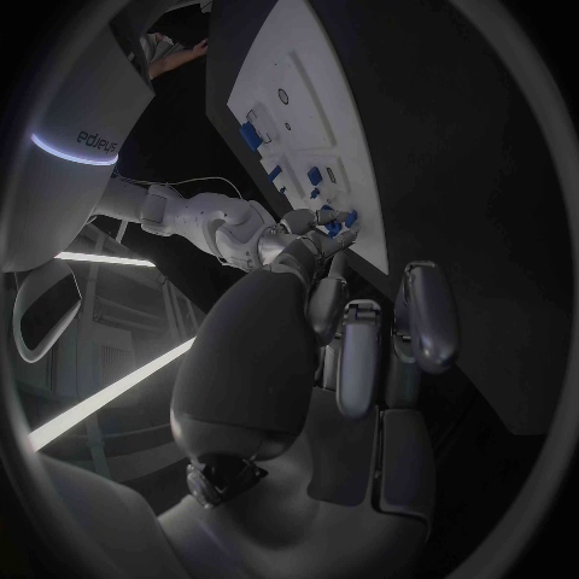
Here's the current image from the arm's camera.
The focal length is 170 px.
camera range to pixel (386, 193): 0.18 metres.
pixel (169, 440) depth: 1.52 metres.
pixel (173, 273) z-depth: 1.39 metres.
